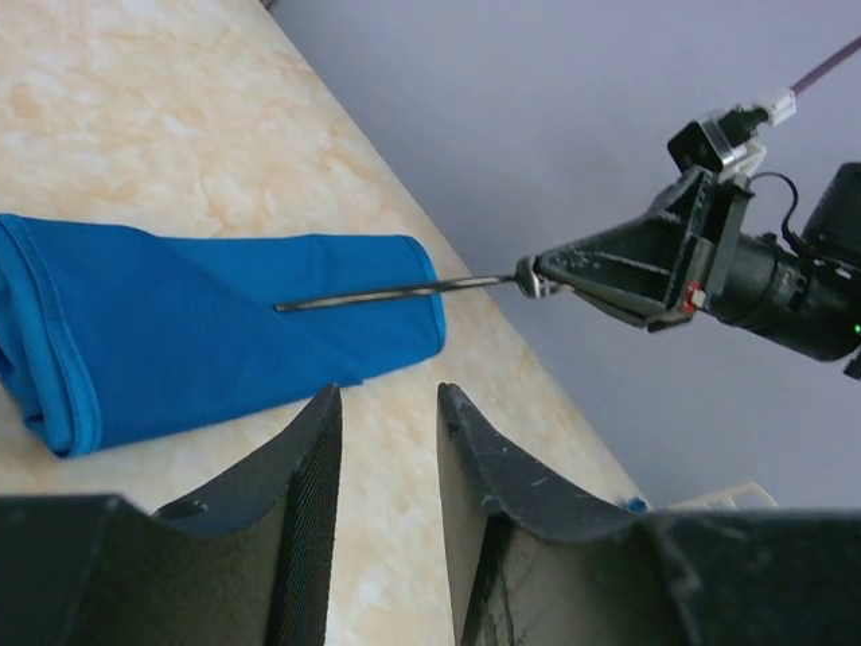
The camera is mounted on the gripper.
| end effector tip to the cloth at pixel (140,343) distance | 4.4 in |
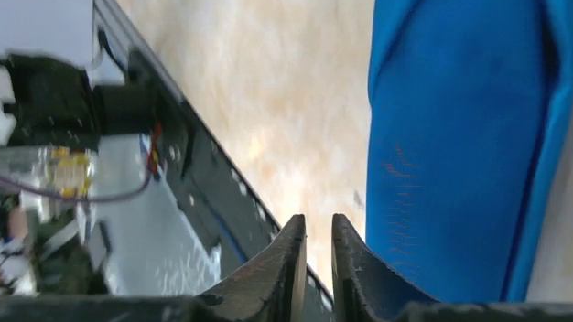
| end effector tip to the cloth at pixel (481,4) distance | 4.1 in |
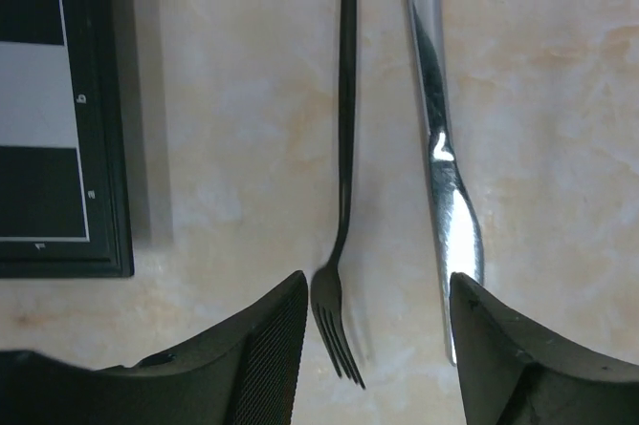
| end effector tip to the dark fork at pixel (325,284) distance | 2.1 in |
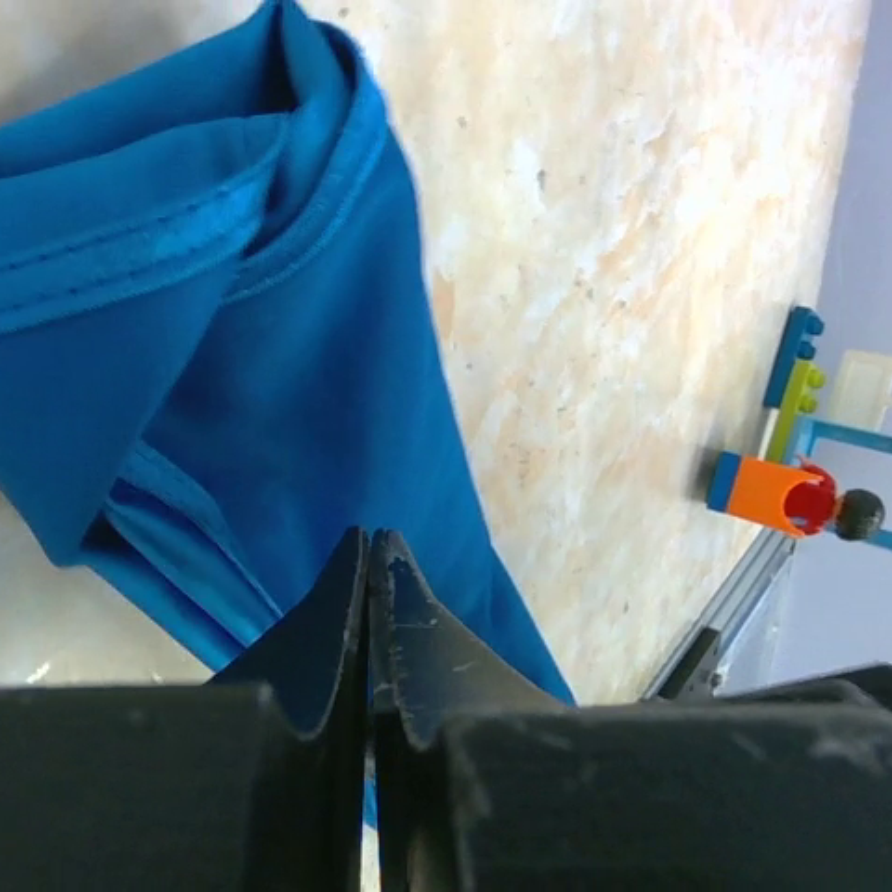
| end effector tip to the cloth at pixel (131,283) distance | 2.8 in |
